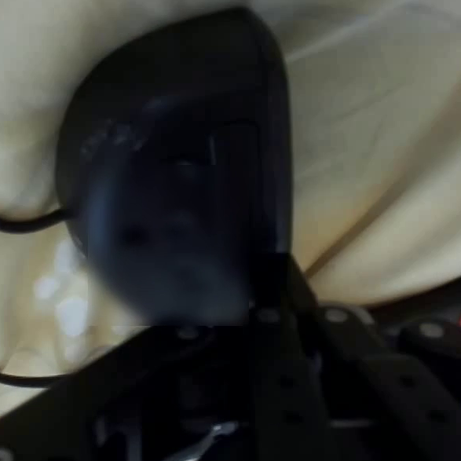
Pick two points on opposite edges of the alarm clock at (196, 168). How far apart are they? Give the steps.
Actual span ≈ 6.5 cm
Edge pixels: (56, 174), (290, 164)
Apparent span = sqrt((290 - 56)^2 + (174 - 164)^2) = 234 px
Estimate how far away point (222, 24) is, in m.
0.150
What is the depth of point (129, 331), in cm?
22.0
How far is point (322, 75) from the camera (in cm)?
17.5
